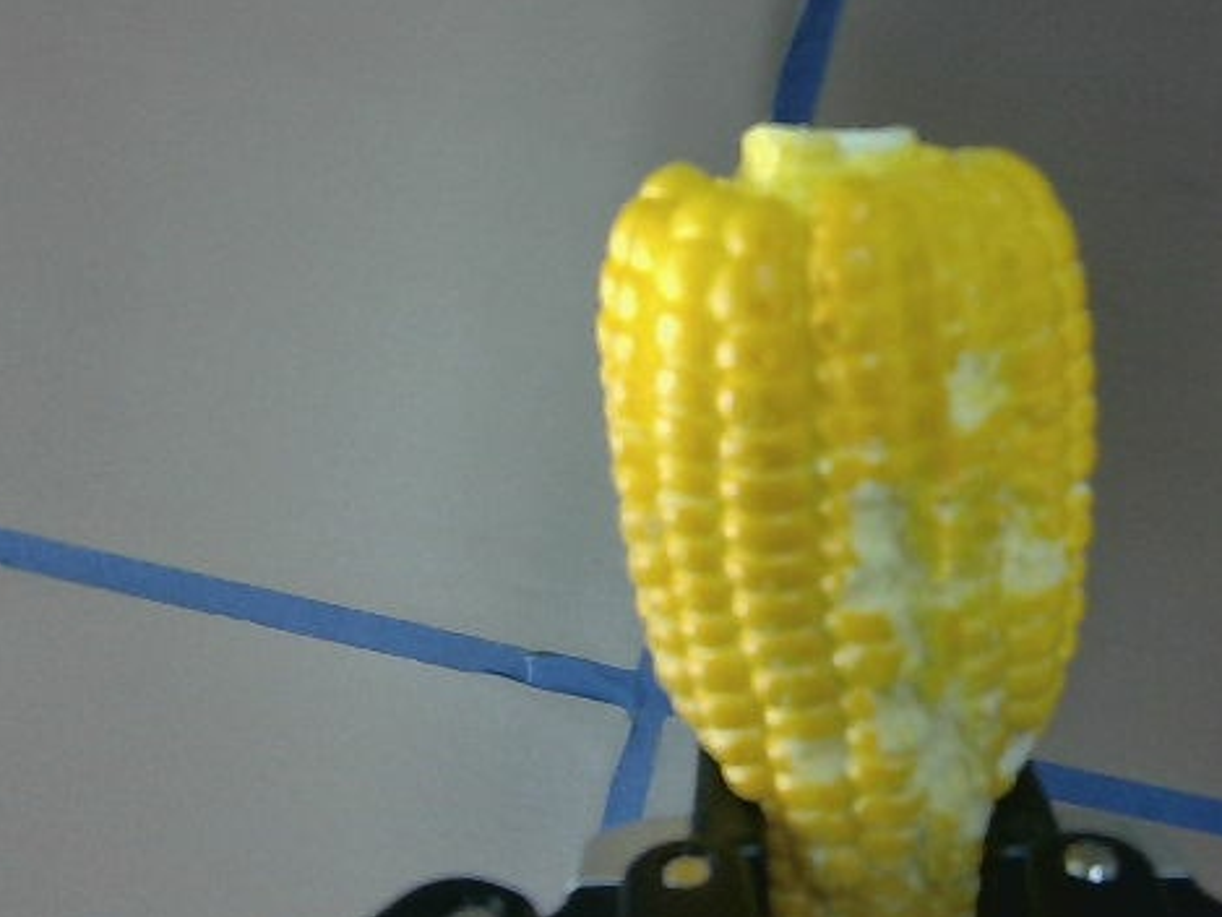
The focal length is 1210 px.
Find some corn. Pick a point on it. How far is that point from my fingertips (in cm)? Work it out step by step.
Where the fingertips would meet: at (851, 766), depth ≈ 16.0 cm
Corn: at (845, 329), depth ≈ 10.5 cm
Forward = object depth - fingertip depth = 10.5 - 16.0 = -5.5 cm
Right of the fingertips ≈ -0.5 cm
Down from the fingertips ≈ -5.8 cm
Straight-line distance = √(forward² + right² + down²) = √((-5.5)² + (-0.5)² + (-5.8)²) = 8.0 cm
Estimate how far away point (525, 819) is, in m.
0.314
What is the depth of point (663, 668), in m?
0.124
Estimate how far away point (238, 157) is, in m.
0.285
